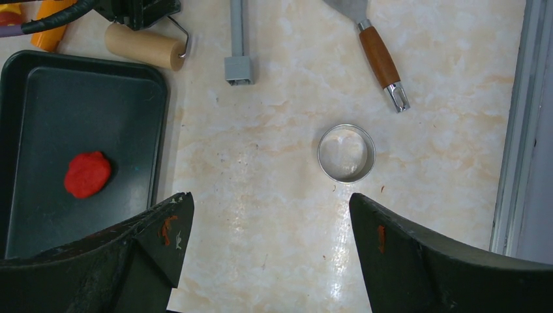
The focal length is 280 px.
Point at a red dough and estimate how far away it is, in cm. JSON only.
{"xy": [89, 172], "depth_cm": 38.8}
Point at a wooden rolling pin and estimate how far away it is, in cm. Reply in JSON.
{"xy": [143, 45], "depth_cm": 35.3}
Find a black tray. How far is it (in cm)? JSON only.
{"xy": [83, 104], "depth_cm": 40.4}
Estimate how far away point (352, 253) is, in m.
0.37
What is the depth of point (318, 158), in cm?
37.1
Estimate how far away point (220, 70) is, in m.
0.39
